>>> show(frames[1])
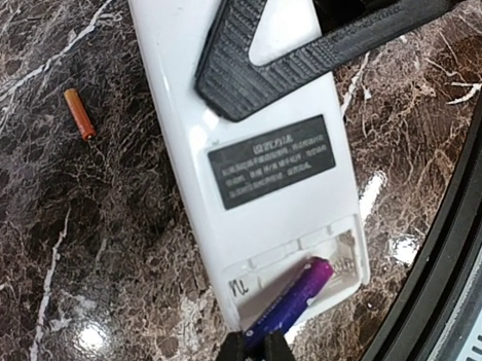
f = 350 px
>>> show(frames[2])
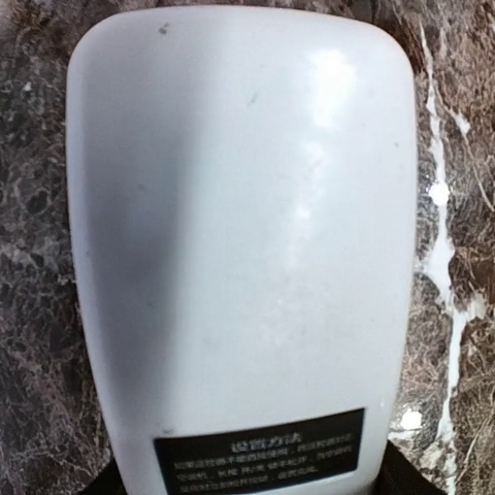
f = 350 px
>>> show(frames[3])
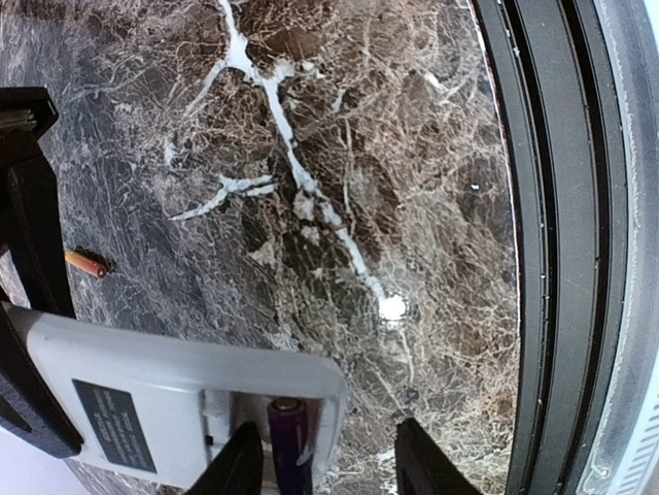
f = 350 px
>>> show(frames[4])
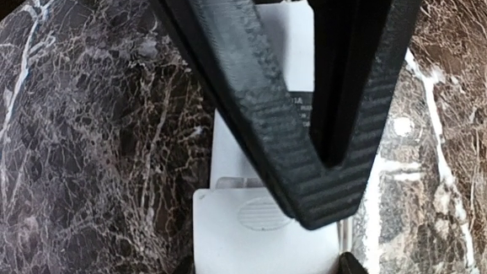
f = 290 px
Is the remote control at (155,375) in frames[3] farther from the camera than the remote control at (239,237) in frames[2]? Yes.
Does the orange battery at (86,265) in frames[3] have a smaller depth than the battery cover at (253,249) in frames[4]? No.
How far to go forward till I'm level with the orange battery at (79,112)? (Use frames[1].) 6.7 inches.
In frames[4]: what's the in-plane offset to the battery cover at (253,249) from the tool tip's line 0.2 inches left, then 0.5 inches up.
